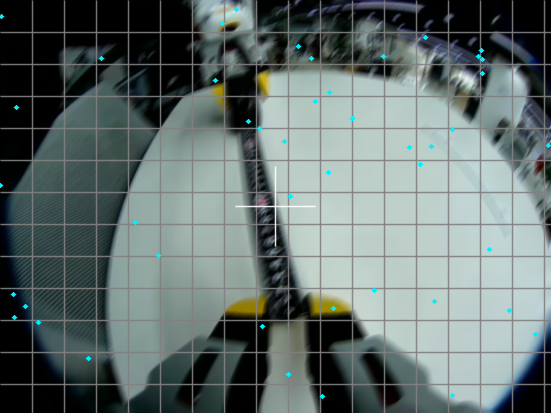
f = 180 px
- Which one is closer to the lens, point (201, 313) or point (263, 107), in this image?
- That would be point (201, 313).
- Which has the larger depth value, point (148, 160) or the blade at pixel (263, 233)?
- It's point (148, 160).
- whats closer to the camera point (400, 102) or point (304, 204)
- Point (304, 204), by the look of it.
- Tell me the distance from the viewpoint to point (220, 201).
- 18.4 centimetres or so.
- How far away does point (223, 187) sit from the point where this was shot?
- That's 19.6 centimetres.
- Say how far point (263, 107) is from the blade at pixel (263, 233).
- It comes to 28.7 centimetres.
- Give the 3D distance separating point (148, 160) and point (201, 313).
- Approximately 27.7 centimetres.
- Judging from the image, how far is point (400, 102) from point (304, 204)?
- Close to 47.7 centimetres.
